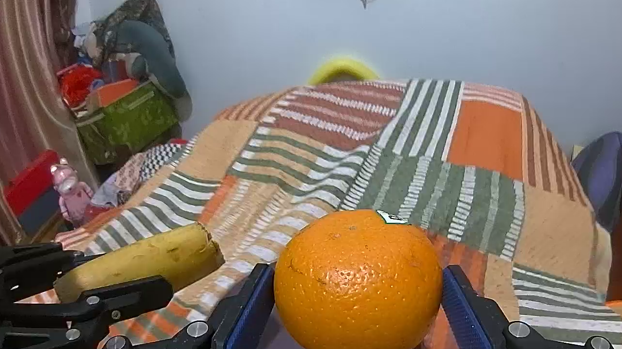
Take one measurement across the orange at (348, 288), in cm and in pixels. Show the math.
Physical size ≈ 6.0 cm
Endpoints: (273, 288), (441, 288)
Apparent size = 441 − 273 = 168 px
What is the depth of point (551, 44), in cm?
88.5
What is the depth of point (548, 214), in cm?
32.1
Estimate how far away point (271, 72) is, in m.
1.227
